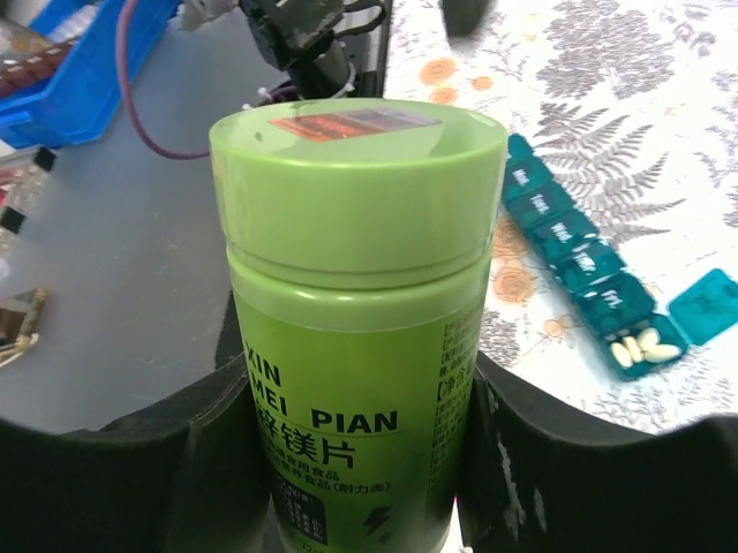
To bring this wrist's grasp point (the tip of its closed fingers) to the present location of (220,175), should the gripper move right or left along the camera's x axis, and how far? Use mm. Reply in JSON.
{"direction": "left", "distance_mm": 21}

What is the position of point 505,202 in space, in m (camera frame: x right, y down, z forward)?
(0.101, -0.059, 0.335)

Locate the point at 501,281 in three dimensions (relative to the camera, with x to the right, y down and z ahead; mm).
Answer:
(95, 0, 327)

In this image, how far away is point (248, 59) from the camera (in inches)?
23.51

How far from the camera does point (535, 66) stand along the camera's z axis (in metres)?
0.411

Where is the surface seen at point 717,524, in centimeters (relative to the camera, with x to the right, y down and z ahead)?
(2.9, 2.0, 3.7)

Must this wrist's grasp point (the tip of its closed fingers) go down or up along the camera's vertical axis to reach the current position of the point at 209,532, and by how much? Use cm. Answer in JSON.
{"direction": "down", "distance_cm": 2.4}

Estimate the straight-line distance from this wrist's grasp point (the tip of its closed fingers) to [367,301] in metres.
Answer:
0.085

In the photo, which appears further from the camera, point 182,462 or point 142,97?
point 142,97

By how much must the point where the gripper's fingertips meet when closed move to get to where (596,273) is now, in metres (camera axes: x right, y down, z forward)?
(0.143, -0.024, 0.133)

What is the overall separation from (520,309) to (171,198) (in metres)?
0.405

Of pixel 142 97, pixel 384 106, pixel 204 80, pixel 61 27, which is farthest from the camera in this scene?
pixel 61 27

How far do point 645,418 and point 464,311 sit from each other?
244 millimetres

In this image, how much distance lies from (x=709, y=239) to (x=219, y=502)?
33.1 centimetres

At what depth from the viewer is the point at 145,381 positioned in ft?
1.326

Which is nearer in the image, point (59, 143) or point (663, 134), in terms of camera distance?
point (663, 134)

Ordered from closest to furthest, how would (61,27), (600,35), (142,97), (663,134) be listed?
(663,134)
(600,35)
(142,97)
(61,27)

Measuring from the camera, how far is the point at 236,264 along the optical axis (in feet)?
0.239

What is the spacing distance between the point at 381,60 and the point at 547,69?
176 millimetres

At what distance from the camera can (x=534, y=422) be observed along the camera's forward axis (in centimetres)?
7.5

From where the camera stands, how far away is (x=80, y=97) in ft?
2.038

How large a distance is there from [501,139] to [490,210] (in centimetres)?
1.0

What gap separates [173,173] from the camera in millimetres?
537

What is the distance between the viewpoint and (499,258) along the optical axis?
0.337 m

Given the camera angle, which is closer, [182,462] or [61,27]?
[182,462]

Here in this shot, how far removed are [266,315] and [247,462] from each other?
4.4 centimetres

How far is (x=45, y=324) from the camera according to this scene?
0.494 metres
